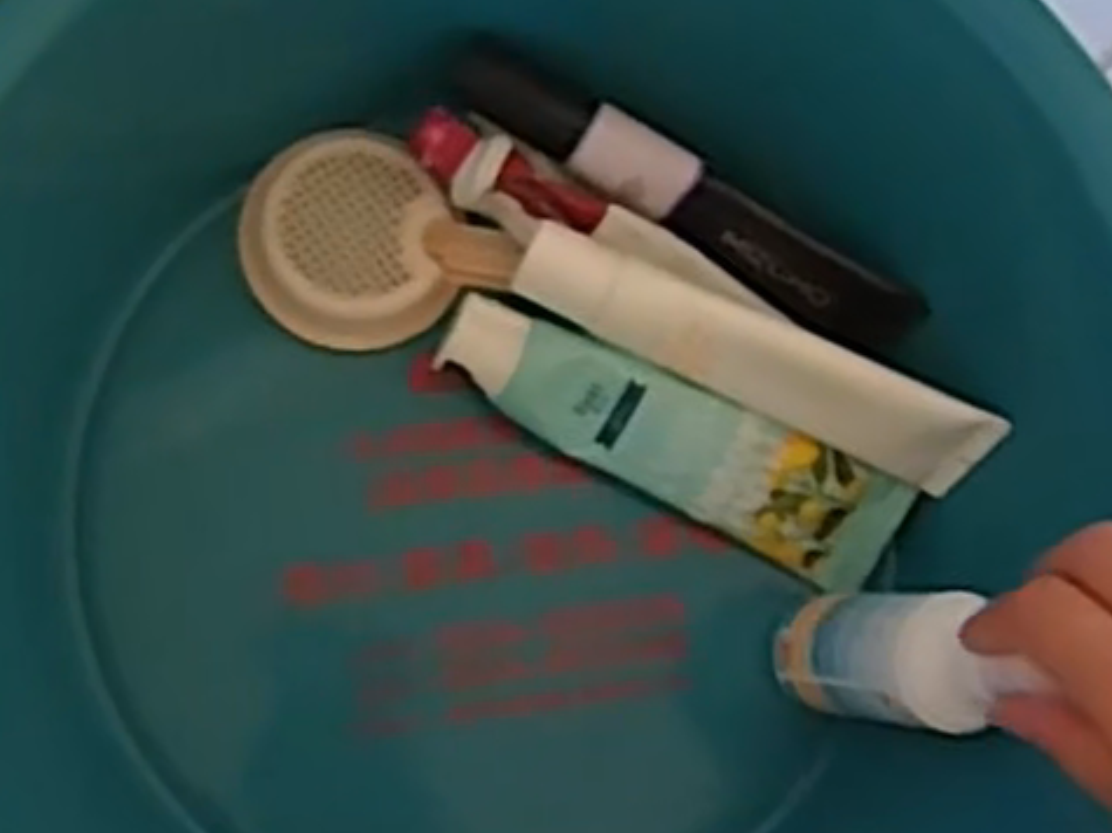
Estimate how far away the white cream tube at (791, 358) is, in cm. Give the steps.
Edge pixels: (520, 254), (979, 462)
Actual span ≈ 16.1 cm
Span in the image = sqrt((979 - 520)^2 + (462 - 254)^2) = 504 px
Focal length ≈ 1650 px
Distance = focal length * actual span / span in the image = 1650 * 16.1 / 504 = 52.7 cm
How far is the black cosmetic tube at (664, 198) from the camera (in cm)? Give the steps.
Edge pixels: (451, 57), (908, 335)
Actual span ≈ 17.3 cm
Span in the image = sqrt((908 - 451)^2 + (335 - 57)^2) = 535 px
Distance = focal length * actual span / span in the image = 1650 * 17.3 / 535 = 53.4 cm
